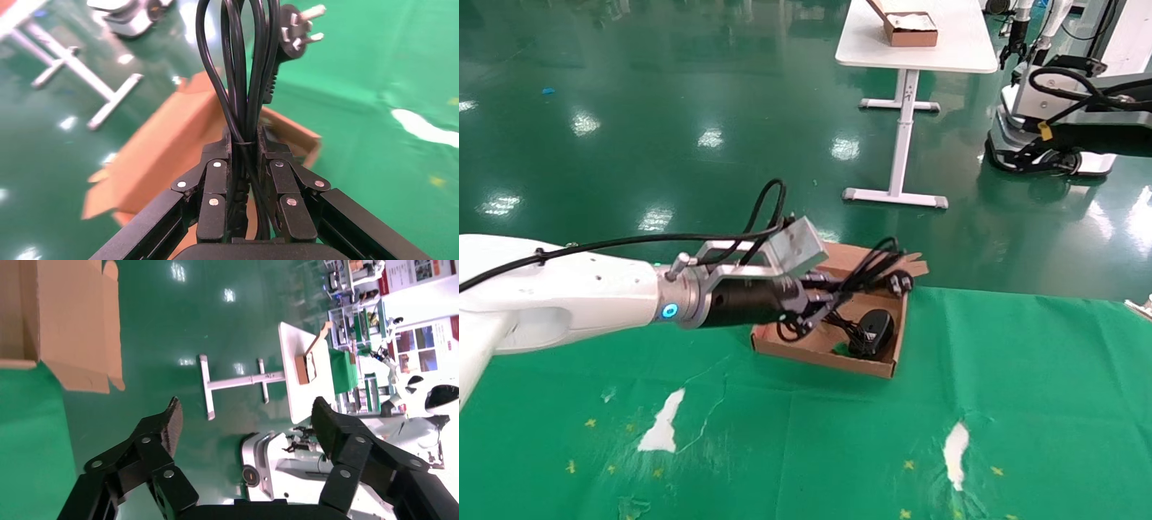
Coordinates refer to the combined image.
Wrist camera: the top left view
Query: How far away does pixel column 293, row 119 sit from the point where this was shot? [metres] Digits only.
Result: 0.418
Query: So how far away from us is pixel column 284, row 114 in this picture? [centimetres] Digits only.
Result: 43.0
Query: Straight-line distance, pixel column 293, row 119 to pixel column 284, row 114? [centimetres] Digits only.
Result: 2.1
